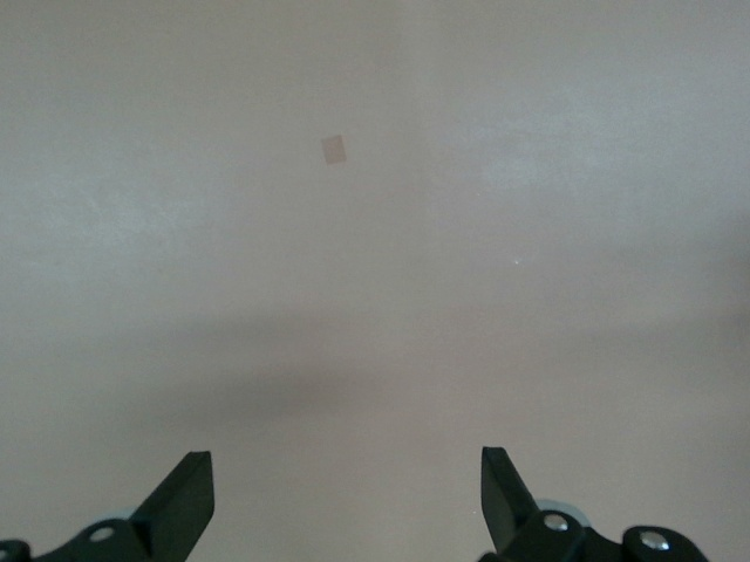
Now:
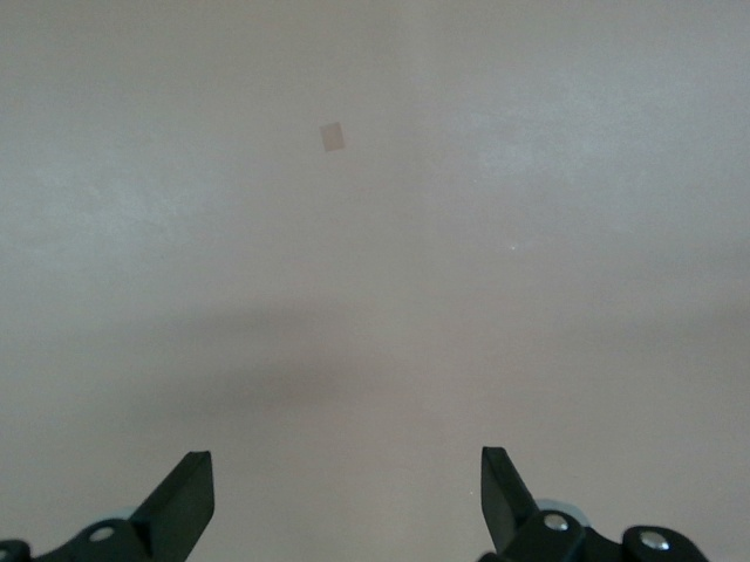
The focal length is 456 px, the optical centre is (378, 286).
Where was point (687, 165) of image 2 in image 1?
[692, 179]
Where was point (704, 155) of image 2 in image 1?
[710, 168]
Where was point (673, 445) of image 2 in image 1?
[681, 464]
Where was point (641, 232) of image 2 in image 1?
[647, 246]
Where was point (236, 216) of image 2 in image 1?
[235, 228]
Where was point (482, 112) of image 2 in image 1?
[485, 126]
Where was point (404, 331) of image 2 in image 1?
[406, 347]
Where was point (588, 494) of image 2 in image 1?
[595, 514]
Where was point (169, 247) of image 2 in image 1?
[167, 260]
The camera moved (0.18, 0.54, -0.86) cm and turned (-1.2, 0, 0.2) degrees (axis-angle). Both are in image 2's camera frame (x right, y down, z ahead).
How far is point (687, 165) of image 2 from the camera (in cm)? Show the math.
Match in image 1: (692, 179)
Lens distortion: small
With the camera's turn undone = (692, 179) rotated by (1.2, 0, -0.2) degrees = (693, 168)
Parallax in x = 693 - 687 = 6 px, too small to triangulate
Depth by eye ≈ 50.6 cm
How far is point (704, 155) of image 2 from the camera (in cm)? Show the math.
Match in image 1: (710, 168)
Lens distortion: small
With the camera's turn undone = (710, 168) rotated by (1.2, 0, -0.2) degrees = (711, 157)
Parallax in x = 711 - 704 = 7 px, too small to triangulate
Depth by eye ≈ 50.3 cm
